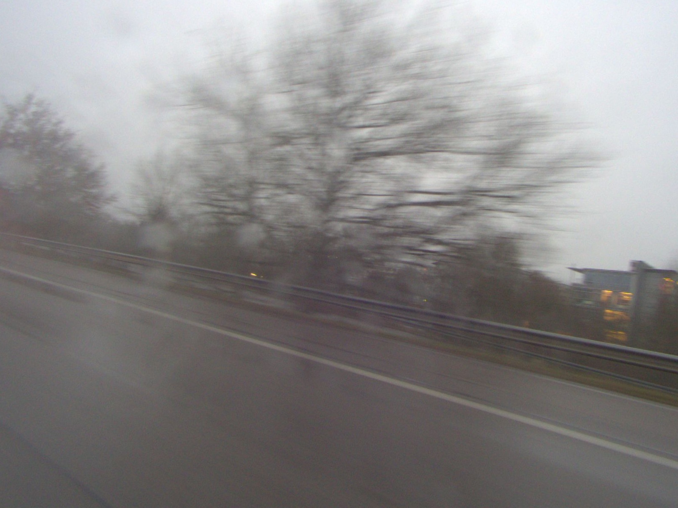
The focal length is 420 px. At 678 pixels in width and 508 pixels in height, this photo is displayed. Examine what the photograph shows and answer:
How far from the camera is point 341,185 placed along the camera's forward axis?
50.8ft

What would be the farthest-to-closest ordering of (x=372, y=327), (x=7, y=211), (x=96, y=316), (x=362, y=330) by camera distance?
1. (x=7, y=211)
2. (x=372, y=327)
3. (x=362, y=330)
4. (x=96, y=316)

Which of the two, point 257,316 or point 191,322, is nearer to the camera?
point 191,322

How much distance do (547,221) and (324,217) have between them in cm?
838

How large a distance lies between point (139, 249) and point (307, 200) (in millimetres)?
15623

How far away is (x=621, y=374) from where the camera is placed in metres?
24.5

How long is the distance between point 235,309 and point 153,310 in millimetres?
2358

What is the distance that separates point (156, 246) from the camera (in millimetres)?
27070

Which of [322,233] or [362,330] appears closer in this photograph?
[362,330]

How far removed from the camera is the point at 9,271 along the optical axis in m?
12.8

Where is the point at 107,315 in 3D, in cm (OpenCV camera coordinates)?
(-419, 108, 787)

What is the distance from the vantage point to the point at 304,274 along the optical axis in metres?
15.9

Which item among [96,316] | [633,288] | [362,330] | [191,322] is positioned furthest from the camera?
[633,288]

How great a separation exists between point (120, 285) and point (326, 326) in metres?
6.90

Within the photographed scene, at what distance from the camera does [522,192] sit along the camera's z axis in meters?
14.9

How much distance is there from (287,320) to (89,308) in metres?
4.11

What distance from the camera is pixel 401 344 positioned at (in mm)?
9074

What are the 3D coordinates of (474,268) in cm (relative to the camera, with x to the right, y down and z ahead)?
(413, 41, 1249)

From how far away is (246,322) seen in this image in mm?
9313

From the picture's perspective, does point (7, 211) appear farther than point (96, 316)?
Yes

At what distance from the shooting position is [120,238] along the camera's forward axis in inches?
1053

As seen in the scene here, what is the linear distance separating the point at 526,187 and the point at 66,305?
1196cm

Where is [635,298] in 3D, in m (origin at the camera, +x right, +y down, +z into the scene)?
(51.33, 7.38, 68.97)
